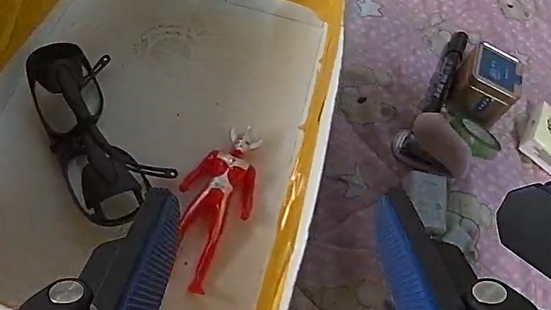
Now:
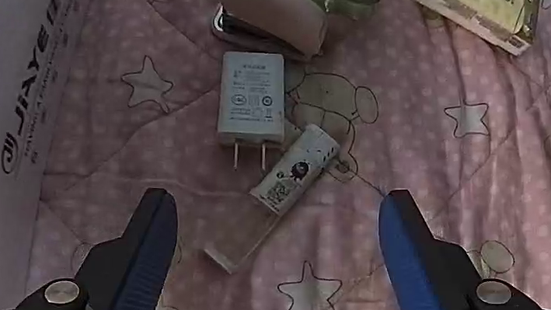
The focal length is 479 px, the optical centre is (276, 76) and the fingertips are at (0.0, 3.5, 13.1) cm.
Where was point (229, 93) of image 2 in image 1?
[416, 198]
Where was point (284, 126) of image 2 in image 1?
[444, 224]
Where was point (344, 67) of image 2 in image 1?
[475, 190]
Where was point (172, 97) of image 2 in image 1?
[369, 195]
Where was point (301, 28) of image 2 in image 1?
[459, 161]
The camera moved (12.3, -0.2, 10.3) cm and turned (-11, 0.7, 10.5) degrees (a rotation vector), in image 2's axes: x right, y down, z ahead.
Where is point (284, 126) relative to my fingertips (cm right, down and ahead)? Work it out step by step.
Same point in image 1: (444, 224)
Lens distortion: too large to triangulate
Estimated depth ≈ 21.8 cm
Right of the camera = (x - centre x) × depth / focal length = (284 - 276) × 21.8 / 479 = 0.4 cm
Down from the camera = (y - centre y) × depth / focal length = (126 - 76) × 21.8 / 479 = 2.3 cm
Offset = (right, down, depth) - fingertips = (0.4, 2.3, 21.8) - (0.0, 3.5, 13.1) = (0.4, -1.2, 8.7) cm
If I closed now, would that point be between the fingertips? no
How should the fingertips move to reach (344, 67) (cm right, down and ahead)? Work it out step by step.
Same point in image 1: (475, 190)
Lens distortion: too large to triangulate
Estimated depth ≈ 25.4 cm
Right of the camera = (x - centre x) × depth / focal length = (344 - 276) × 25.4 / 479 = 3.6 cm
Down from the camera = (y - centre y) × depth / focal length = (67 - 76) × 25.4 / 479 = -0.5 cm
Offset = (right, down, depth) - fingertips = (3.6, -0.5, 25.4) - (0.0, 3.5, 13.1) = (3.6, -4.0, 12.3) cm
If I closed now, would that point be between the fingertips? no
